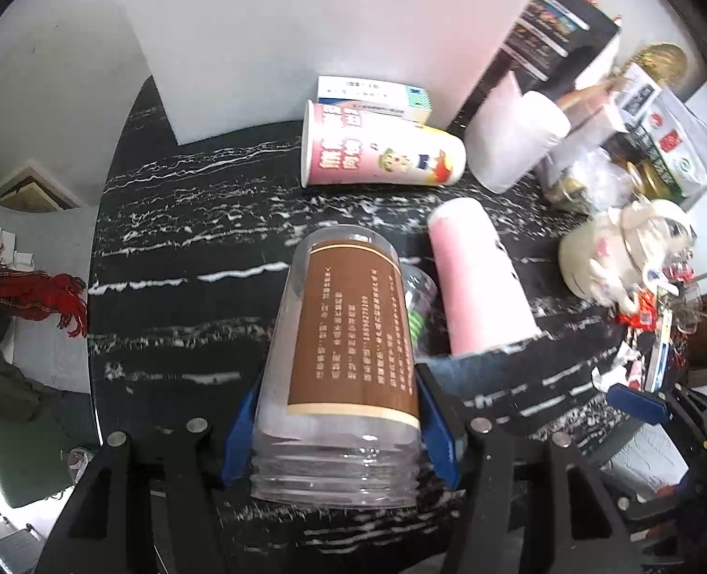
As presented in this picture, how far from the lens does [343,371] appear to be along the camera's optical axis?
3.34 inches

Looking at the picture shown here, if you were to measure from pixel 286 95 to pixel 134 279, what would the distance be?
0.264 meters

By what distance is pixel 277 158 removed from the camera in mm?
300

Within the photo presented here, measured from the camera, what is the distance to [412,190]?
0.315m

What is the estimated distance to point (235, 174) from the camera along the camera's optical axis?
28.8 centimetres

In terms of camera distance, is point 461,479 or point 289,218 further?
point 289,218

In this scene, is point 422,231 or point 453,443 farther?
point 422,231

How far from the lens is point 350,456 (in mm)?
70

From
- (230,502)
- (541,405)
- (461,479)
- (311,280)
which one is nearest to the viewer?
(461,479)

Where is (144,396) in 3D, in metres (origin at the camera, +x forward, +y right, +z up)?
(0.222, -0.209, -0.111)

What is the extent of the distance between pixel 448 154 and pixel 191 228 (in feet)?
0.911

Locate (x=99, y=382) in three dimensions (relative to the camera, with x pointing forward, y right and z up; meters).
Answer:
(0.213, -0.276, -0.105)

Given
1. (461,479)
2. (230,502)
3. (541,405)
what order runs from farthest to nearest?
(541,405) > (230,502) > (461,479)

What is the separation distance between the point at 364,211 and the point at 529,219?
0.765ft

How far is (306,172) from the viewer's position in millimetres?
245

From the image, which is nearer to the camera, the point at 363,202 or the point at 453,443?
the point at 453,443

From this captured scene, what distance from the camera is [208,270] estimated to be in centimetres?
26.1

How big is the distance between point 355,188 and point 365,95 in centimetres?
10.4

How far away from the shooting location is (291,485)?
68mm

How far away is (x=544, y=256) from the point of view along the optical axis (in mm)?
328

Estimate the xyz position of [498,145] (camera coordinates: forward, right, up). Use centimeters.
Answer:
(27.8, 16.9, 16.4)

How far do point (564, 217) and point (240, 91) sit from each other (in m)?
0.473

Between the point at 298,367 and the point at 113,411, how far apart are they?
28.9cm
